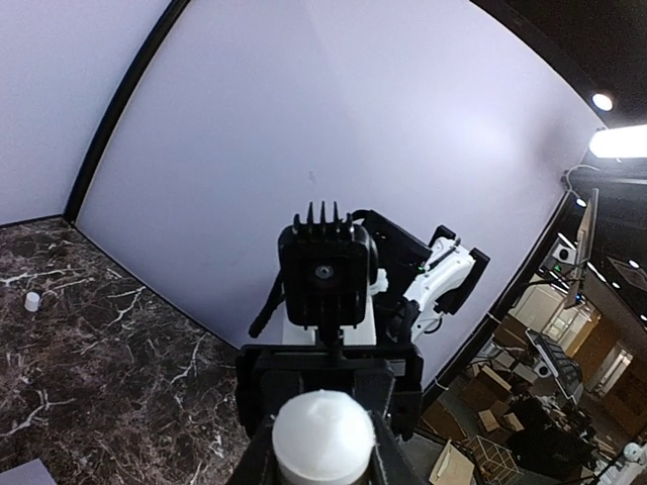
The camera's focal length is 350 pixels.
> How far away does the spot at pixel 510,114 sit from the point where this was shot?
Approximately 63.5 cm.
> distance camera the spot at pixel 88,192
Approximately 76.4 cm.
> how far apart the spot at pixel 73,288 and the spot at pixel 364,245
Approximately 62.4 cm.
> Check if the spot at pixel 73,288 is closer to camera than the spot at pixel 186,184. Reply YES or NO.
YES.
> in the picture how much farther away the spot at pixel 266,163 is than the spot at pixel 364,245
Approximately 56.9 cm.
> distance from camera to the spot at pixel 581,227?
Approximately 59.2 cm.
